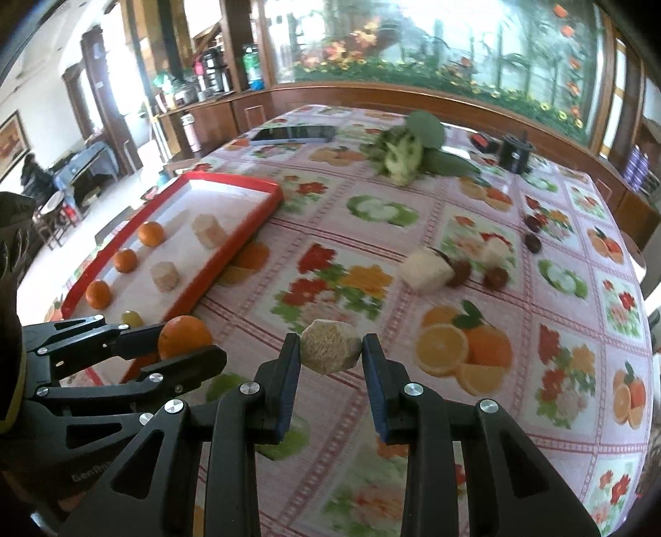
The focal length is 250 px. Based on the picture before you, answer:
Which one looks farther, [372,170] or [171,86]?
[171,86]

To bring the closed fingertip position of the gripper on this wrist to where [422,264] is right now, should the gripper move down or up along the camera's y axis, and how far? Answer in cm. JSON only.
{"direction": "up", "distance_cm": 4.5}

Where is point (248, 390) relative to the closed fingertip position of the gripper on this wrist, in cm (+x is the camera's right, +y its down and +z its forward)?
(-2.8, 0.2, -5.4)

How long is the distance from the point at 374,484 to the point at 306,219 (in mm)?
262

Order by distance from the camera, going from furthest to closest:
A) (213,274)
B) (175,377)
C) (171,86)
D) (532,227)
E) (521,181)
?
1. (171,86)
2. (521,181)
3. (532,227)
4. (213,274)
5. (175,377)

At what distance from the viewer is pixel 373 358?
3.68 inches

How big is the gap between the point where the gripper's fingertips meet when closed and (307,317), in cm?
7.7

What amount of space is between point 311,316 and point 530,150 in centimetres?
45.3

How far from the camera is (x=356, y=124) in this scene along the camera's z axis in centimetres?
47.3

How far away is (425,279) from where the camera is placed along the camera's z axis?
0.183m

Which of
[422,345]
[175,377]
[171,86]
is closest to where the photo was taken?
[175,377]

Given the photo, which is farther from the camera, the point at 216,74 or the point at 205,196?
the point at 216,74

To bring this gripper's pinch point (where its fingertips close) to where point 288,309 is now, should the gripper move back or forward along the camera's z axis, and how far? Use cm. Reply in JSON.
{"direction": "forward", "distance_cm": 8.1}

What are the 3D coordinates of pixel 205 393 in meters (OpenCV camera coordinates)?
(-0.095, 0.092, 0.165)

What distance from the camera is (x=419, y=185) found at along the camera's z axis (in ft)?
1.019

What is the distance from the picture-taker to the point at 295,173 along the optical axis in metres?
0.355

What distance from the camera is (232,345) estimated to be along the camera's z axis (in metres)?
0.192

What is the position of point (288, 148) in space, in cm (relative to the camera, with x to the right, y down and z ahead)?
(-7.4, -23.4, 42.2)

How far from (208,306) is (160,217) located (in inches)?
8.32

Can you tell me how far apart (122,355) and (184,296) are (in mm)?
88

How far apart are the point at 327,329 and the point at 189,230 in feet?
0.872

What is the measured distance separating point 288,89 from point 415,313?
1409mm

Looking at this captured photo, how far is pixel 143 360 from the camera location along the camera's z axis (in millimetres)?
150

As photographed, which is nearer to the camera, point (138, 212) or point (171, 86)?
point (138, 212)

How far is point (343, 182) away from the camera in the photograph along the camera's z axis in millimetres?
325

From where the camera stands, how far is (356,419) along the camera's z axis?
15.1 centimetres

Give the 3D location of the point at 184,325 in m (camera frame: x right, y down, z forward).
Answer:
(-0.080, 0.028, 0.124)
